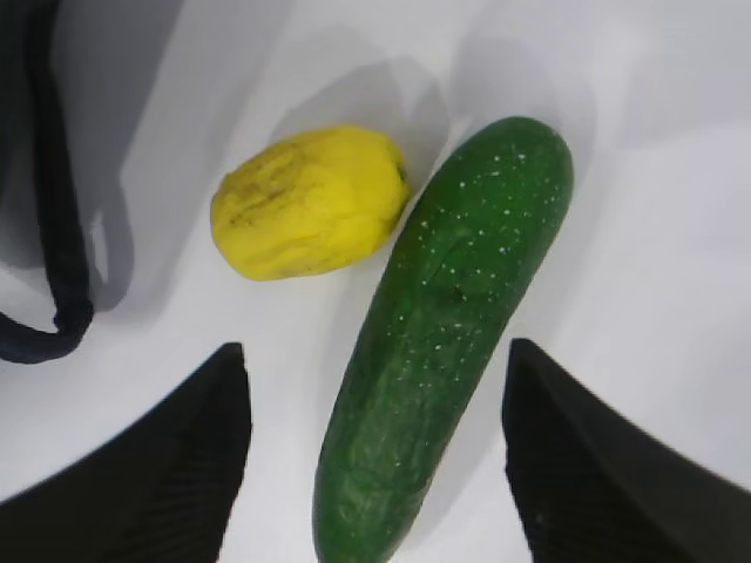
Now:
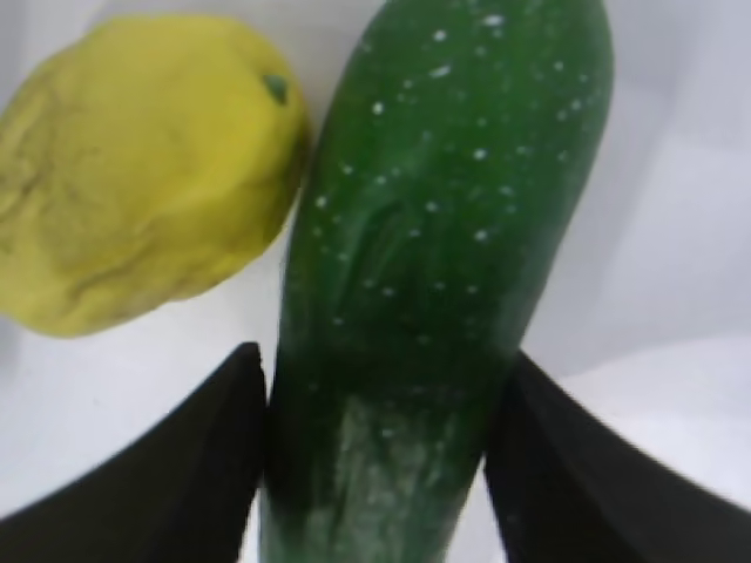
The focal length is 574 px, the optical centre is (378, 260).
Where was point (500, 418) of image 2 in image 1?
on the gripper
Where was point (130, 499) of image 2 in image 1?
on the gripper
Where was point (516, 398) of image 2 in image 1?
on the gripper
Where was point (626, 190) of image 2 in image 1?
[653, 341]
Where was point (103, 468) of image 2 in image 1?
on the gripper
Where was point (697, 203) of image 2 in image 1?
[692, 356]
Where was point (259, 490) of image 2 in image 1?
on the gripper
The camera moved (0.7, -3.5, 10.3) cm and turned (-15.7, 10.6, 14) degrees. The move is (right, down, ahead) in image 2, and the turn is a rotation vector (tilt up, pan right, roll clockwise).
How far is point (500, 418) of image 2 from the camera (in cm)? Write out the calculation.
Match in image 1: it moves with the camera, so can't triangulate
Depth by eye ≈ 10.4 cm
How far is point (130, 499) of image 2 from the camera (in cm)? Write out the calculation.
Match in image 1: it moves with the camera, so can't triangulate
Depth by eye ≈ 6.8 cm
